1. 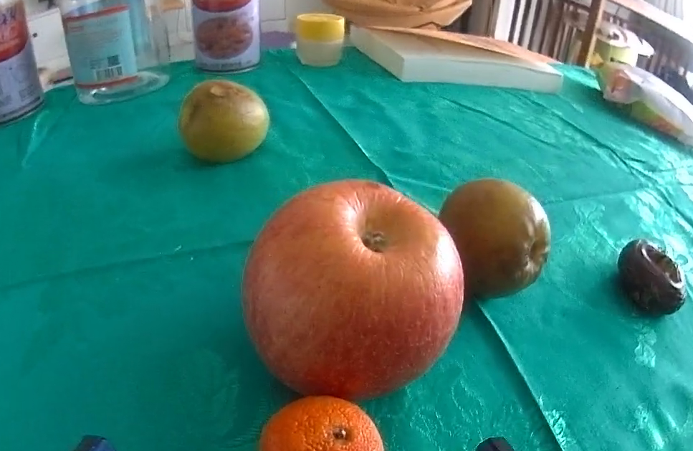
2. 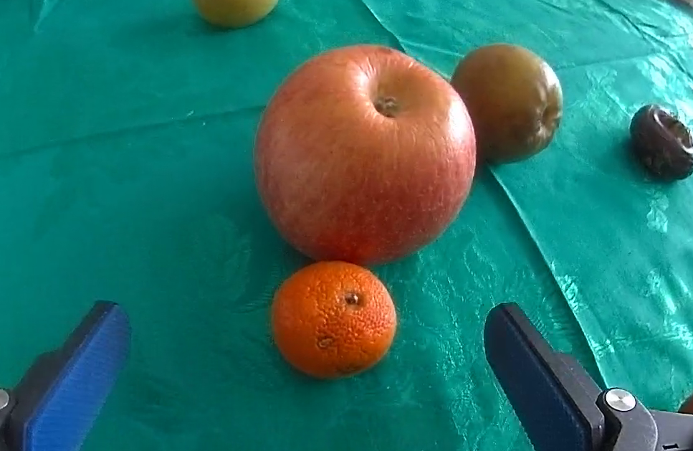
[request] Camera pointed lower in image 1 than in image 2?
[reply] No.
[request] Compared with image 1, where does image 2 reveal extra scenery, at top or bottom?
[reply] Bottom.
